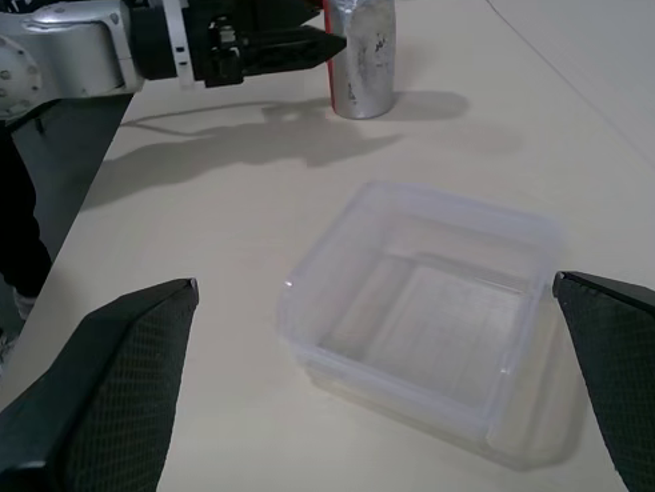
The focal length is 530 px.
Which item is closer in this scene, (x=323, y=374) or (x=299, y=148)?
(x=323, y=374)

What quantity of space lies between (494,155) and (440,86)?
0.127 meters

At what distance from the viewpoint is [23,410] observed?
6.1cm

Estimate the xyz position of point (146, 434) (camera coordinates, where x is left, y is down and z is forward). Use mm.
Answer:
(26, 27, 77)

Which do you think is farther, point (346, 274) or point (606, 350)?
point (346, 274)

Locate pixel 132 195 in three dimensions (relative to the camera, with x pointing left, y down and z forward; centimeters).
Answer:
(14.6, -3.8, 40.3)

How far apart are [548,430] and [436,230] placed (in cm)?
14.1

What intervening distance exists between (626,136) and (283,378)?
321 millimetres

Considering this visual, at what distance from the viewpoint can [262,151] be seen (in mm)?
430

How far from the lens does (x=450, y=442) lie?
0.228m

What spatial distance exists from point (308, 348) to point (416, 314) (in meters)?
0.062

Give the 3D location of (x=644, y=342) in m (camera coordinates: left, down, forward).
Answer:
(-0.045, 0.014, 0.075)

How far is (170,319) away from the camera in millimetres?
89

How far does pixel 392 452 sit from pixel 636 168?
27.2 cm

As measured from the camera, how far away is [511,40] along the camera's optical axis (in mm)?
562

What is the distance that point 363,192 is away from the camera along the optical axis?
36.7 cm

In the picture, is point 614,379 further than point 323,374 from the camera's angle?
No

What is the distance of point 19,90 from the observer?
1.162ft

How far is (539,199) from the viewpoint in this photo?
0.347 metres

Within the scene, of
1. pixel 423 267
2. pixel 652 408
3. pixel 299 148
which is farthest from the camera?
pixel 299 148

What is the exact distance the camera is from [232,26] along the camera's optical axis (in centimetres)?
36.2

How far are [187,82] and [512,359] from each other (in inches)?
10.98

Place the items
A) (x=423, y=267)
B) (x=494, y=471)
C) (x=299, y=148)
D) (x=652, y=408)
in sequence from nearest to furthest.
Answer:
(x=652, y=408) < (x=494, y=471) < (x=423, y=267) < (x=299, y=148)
